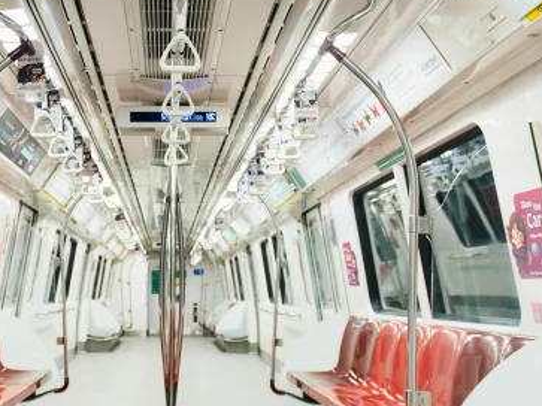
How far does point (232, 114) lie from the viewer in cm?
531

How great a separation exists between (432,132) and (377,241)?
2.18m

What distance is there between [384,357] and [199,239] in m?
11.9

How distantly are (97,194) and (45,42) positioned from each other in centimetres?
421

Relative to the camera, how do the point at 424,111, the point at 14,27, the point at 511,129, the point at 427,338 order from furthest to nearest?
1. the point at 427,338
2. the point at 424,111
3. the point at 511,129
4. the point at 14,27

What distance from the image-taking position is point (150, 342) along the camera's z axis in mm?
16826

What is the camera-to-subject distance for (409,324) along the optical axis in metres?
2.73

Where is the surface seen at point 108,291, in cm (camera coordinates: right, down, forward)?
(-530, 287, 1876)

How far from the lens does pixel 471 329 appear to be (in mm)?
4128

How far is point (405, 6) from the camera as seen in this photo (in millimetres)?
3320

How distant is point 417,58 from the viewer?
3.56m

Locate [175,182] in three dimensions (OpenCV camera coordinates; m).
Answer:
(-0.59, -0.13, 3.58)

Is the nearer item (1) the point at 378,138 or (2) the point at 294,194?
(1) the point at 378,138

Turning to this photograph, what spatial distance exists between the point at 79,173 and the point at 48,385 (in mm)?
3766

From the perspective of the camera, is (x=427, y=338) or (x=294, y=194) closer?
(x=427, y=338)

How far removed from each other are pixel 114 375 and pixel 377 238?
17.7 feet

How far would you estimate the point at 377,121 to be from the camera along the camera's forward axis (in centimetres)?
441

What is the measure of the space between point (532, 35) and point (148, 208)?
402 inches

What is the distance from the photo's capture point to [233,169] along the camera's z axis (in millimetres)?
7500

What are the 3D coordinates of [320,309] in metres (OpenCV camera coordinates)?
(0.58, 1.33, 7.81)

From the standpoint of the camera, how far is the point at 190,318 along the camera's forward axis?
21.5 m

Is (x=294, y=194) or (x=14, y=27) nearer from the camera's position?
(x=14, y=27)

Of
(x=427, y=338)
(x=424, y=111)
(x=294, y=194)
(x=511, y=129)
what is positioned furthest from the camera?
(x=294, y=194)
